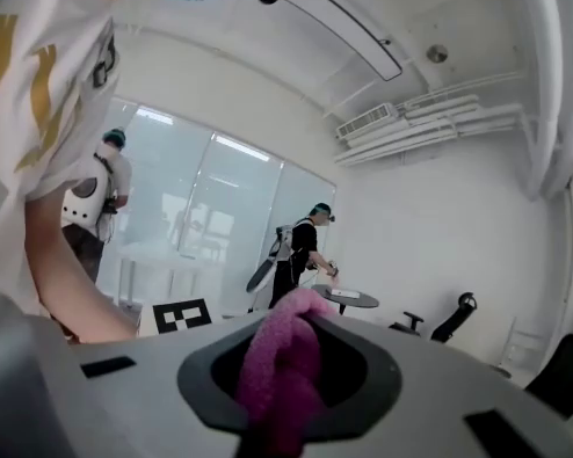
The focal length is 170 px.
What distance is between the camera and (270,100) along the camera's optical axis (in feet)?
7.578

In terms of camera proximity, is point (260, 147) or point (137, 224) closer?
point (137, 224)

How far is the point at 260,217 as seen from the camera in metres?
2.388

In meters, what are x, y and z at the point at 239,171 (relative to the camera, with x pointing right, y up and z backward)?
(-0.632, 0.773, -2.234)

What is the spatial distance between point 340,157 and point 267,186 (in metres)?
1.326

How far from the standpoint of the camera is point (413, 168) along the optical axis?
79.75 inches

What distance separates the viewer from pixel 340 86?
1.925 meters

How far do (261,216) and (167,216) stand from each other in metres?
1.200

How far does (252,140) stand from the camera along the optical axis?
88.87 inches

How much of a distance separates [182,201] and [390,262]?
271.2 centimetres

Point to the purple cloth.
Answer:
(278, 373)

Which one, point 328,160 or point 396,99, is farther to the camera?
point 328,160

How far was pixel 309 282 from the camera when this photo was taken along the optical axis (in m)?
2.742

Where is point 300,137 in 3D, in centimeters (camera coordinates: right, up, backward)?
(22.4, 146.6, -258.6)

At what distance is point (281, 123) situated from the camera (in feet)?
7.937

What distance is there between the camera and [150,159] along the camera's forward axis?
1738 millimetres

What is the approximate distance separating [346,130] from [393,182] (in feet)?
3.390

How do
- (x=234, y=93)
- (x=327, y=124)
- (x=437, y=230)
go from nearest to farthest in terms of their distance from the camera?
(x=437, y=230)
(x=234, y=93)
(x=327, y=124)
